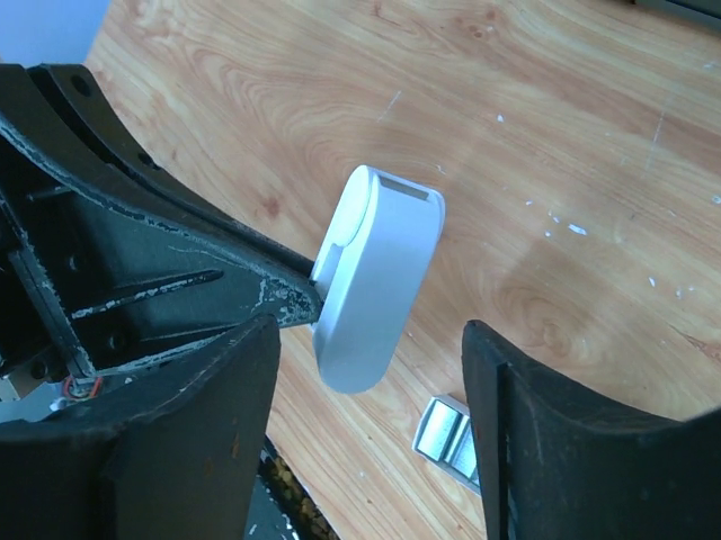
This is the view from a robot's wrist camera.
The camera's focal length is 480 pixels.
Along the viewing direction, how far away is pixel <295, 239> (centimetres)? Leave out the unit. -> 31.6
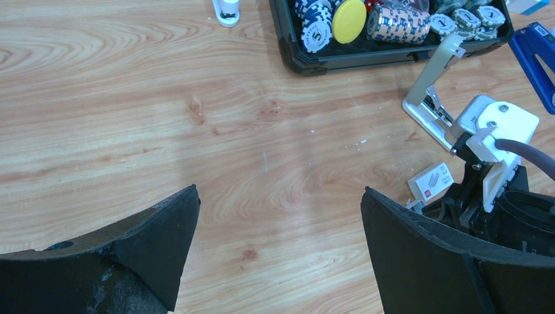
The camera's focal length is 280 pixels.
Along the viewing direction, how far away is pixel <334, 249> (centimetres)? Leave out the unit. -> 33.5
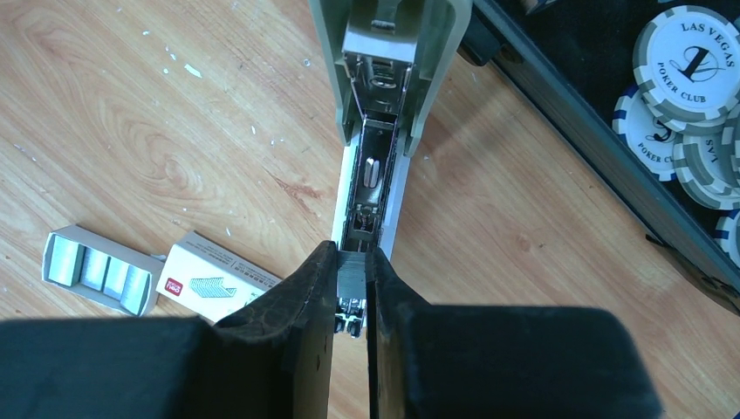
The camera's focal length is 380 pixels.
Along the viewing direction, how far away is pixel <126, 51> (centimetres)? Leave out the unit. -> 17.3
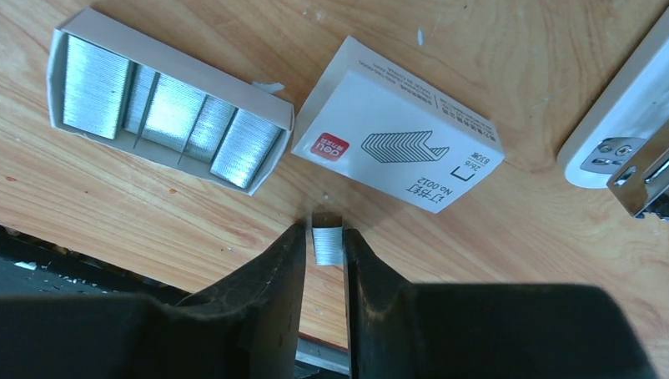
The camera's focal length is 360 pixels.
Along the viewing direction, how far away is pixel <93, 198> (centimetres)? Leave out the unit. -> 13.2
